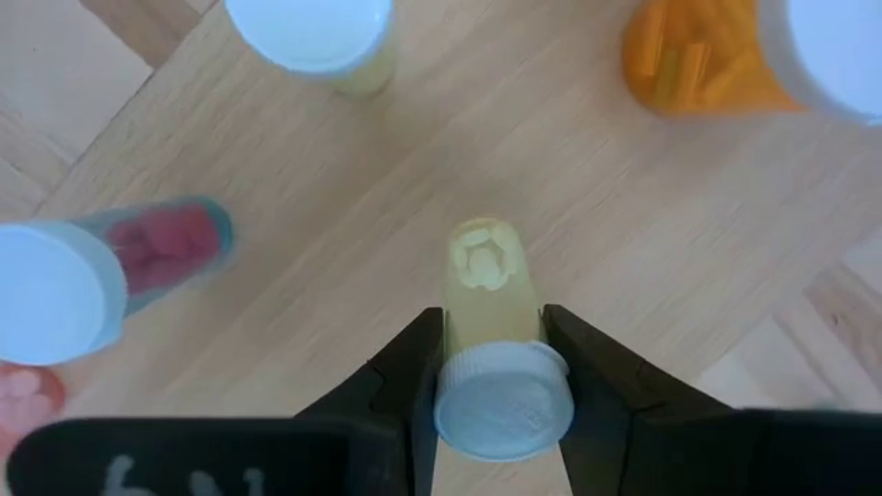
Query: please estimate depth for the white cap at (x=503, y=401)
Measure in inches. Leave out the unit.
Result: 3.1
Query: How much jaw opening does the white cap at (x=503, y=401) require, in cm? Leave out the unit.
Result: 2.4
